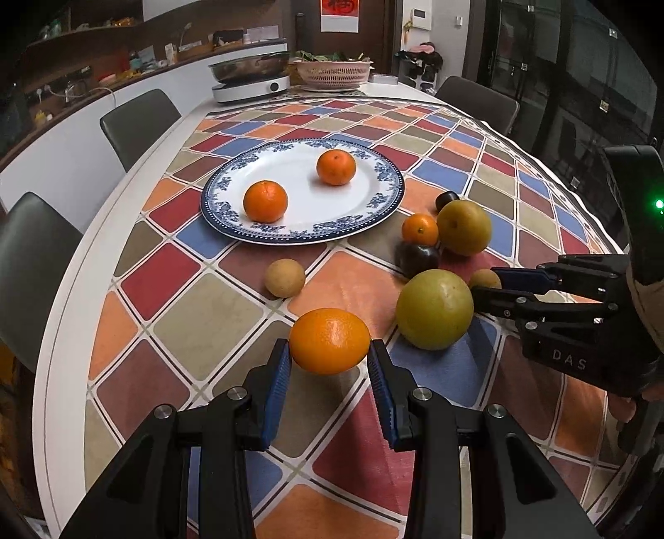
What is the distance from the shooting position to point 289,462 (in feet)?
0.367

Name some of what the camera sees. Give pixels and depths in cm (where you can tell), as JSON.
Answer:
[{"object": "blue-rimmed plate", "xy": [386, 174], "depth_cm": 25.9}, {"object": "orange fruit", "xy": [329, 340], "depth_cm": 10.2}, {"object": "bench", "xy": [67, 315]}]

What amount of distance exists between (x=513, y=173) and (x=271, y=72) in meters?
0.677

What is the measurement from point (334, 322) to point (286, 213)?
15.3 cm

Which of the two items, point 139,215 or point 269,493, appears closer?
point 269,493

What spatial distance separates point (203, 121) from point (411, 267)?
24.43 inches

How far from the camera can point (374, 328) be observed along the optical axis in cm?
16.2

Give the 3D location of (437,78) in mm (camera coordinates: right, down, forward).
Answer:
(893, -1679, 1464)

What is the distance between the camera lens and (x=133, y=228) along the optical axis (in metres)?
0.234

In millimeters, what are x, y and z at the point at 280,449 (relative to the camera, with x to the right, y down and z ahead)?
(-27, 91, 116)

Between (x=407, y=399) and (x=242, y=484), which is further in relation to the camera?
(x=407, y=399)

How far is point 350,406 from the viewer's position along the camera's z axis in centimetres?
13.2

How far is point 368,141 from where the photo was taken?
13.68 inches

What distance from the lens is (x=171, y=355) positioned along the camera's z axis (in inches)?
5.81

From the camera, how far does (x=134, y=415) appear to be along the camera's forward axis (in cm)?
11.7

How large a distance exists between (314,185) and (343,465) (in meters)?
0.251

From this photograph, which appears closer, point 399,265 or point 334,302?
point 334,302

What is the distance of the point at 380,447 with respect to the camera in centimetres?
11.7
